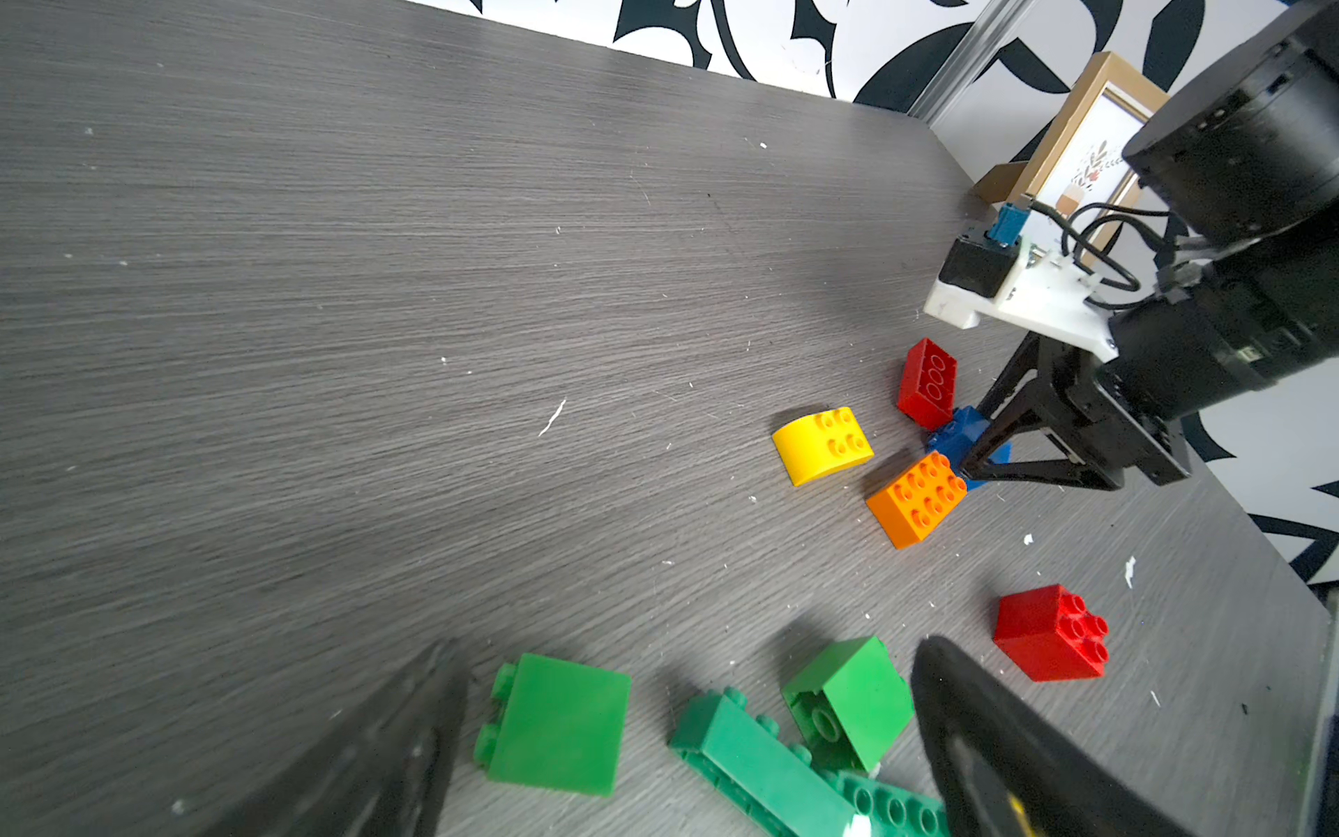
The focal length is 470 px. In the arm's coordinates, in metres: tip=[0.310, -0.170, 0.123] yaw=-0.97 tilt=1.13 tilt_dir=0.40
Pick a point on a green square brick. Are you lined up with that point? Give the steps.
Green square brick: pixel (558, 724)
Spot straight below the gripper: (590, 702)
Offset right in the picture ≈ -0.009 m
Offset up in the picture ≈ -0.006 m
Picture right, in the arm's axes = (cos(yaw), sin(yaw)) = (cos(-0.97), sin(-0.97)) = (0.565, -0.825)
Picture up, in the arm's axes = (-sin(yaw), cos(yaw)) = (0.825, 0.565)
Move = offset right * picture right + offset up * picture up = -0.009 * (0.565, -0.825) + (-0.006) * (0.825, 0.565) = (-0.010, 0.004) m
Target = tip + move = (0.310, -0.170) + (-0.010, 0.004) = (0.300, -0.166) m
Length of the move = sqrt((-0.010)^2 + 0.004^2) = 0.011 m
Lined up (within 0.02 m)? 0.011 < 0.02, so yes
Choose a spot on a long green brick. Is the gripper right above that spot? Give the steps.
Long green brick: pixel (754, 761)
Spot straight below the gripper: (590, 702)
Offset right in the picture ≈ 0.062 m
Offset up in the picture ≈ -0.014 m
Picture right, in the arm's axes = (cos(yaw), sin(yaw)) = (cos(-0.97), sin(-0.97)) = (0.565, -0.825)
Picture up, in the arm's axes = (-sin(yaw), cos(yaw)) = (0.825, 0.565)
Move = offset right * picture right + offset up * picture up = 0.062 * (0.565, -0.825) + (-0.014) * (0.825, 0.565) = (0.023, -0.059) m
Target = tip + move = (0.310, -0.170) + (0.023, -0.059) = (0.333, -0.229) m
Length of the move = sqrt(0.023^2 + (-0.059)^2) = 0.063 m
Lined up (within 0.02 m)? 0.063 >= 0.02, so no
